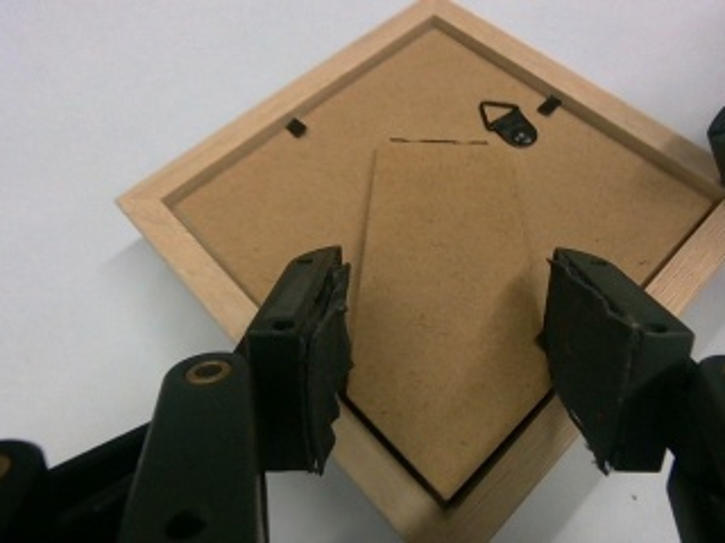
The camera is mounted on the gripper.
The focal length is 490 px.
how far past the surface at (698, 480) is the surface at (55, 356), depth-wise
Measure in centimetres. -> 9.0 cm
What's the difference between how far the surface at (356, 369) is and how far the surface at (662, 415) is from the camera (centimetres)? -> 2.6 cm
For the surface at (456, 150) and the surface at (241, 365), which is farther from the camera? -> the surface at (456, 150)
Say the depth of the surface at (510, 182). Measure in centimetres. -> 12.5 cm
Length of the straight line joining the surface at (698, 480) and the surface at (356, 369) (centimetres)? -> 5.6 cm
